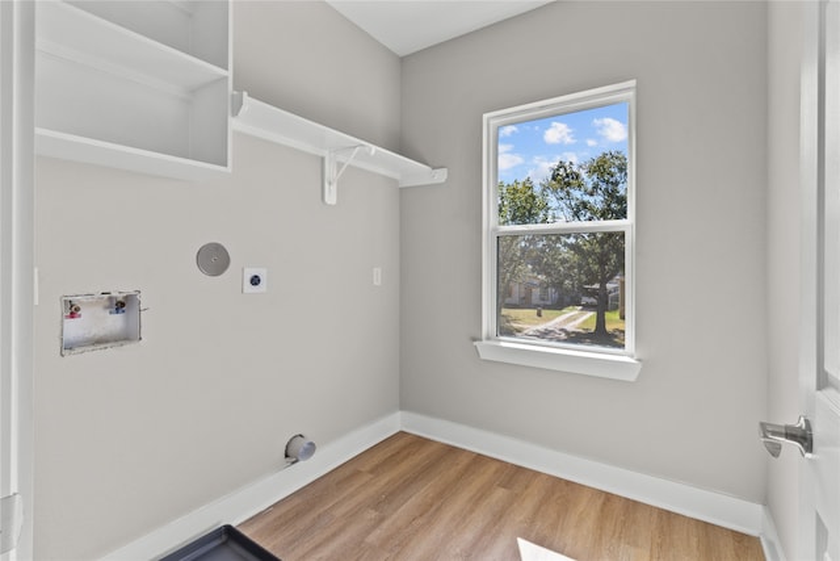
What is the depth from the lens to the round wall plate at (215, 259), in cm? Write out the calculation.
Edge pixels: (195, 259), (231, 259)
Actual span parallel to the image plane ≈ 15.7 cm
Span in pixels = 231 - 195 = 36 px
Focal length ≈ 390 px
Depth = focal length · actual span / span in pixels = 390 · 15.7 / 36 = 170.1 cm
